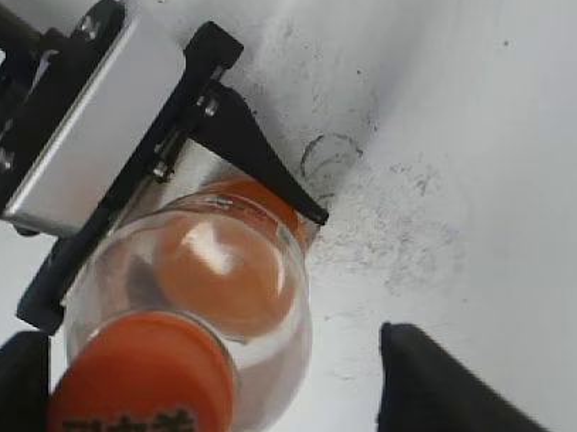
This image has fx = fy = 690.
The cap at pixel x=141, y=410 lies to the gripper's left.
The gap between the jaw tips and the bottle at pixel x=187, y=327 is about 0.5 inches.
